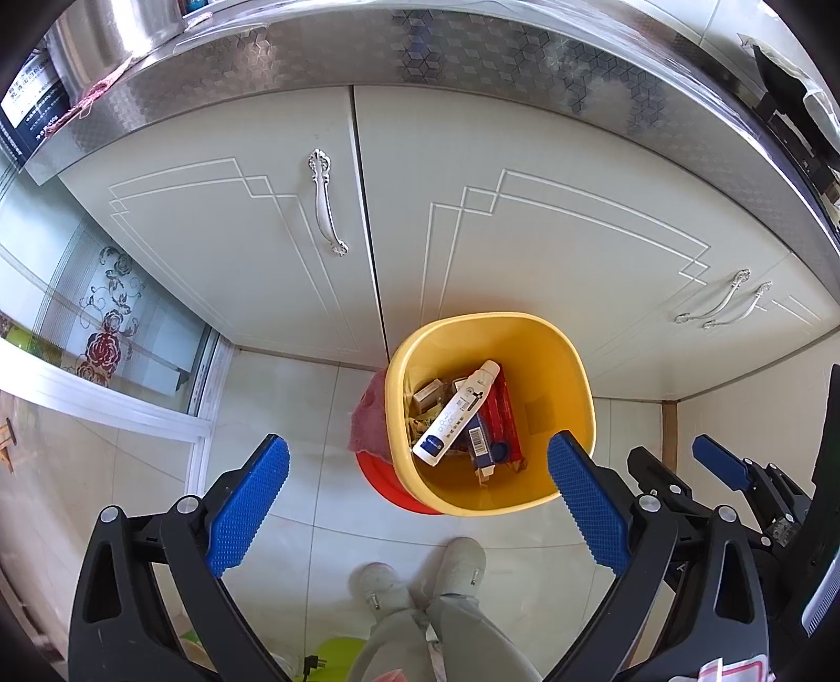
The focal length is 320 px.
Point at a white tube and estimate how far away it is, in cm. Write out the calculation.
Pixel: (457, 414)
Opposite edges: (422, 460), (494, 362)
Apparent size = √((494 − 422)² + (460 − 362)²) = 122 px
Real size ≈ 16.6 cm
Distance from the camera = focal length × real size ÷ apparent size = 320 × 16.6 ÷ 122 = 43.5 cm
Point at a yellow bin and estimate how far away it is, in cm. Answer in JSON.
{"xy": [567, 367], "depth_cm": 34.8}
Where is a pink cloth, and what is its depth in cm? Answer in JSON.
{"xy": [367, 419], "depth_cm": 52.5}
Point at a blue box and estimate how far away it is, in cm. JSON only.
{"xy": [481, 440], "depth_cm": 39.8}
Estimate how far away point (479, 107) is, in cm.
15.1
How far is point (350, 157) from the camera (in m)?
0.204
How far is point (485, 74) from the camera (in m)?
0.115
